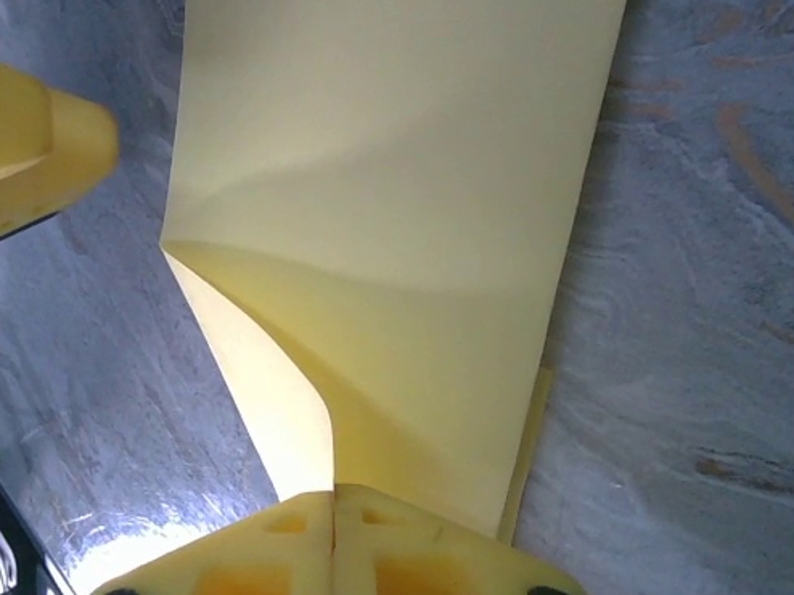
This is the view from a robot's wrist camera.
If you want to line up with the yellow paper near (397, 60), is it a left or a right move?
right
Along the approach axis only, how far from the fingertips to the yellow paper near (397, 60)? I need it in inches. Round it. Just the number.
2
